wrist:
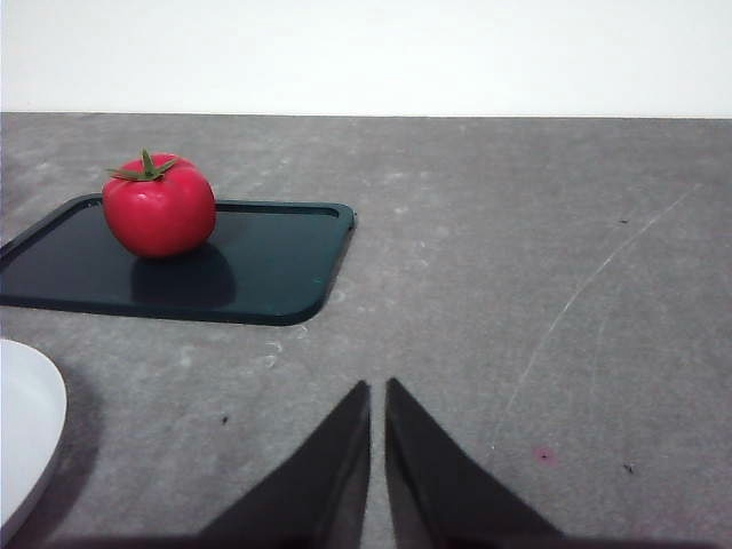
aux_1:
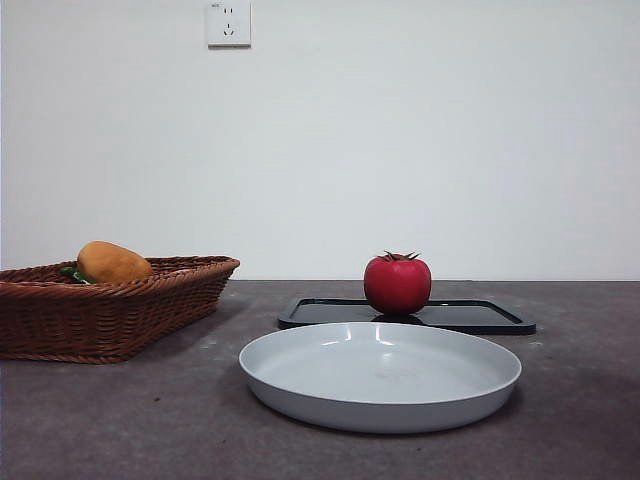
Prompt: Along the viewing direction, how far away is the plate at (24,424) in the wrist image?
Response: 26.1 centimeters

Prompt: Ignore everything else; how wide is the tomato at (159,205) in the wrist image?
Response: 7.5 centimeters

